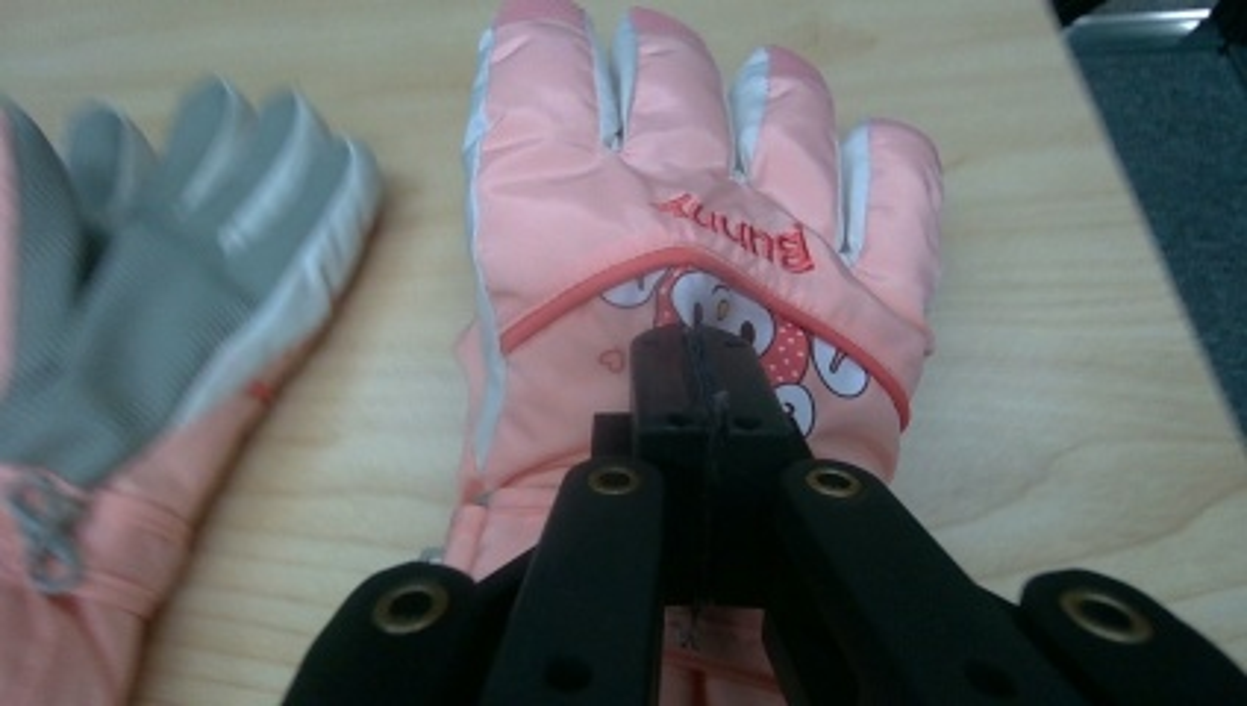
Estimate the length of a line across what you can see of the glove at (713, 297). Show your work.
True span ≈ 9.3 cm
Opposite edges: (476, 286), (925, 308)
Span in the image = √((925 − 476)² + (308 − 286)²) = 450 px
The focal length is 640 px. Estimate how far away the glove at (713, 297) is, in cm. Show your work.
Depth = focal length × true span / span in the image = 640 × 9.3 / 450 = 13.2 cm
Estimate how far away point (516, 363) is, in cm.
11.9
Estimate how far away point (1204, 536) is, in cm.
13.9
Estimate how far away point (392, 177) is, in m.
0.23
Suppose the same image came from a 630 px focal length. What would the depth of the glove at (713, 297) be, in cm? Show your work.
Depth = focal length × true span / span in the image = 630 × 9.3 / 450 = 13.0 cm
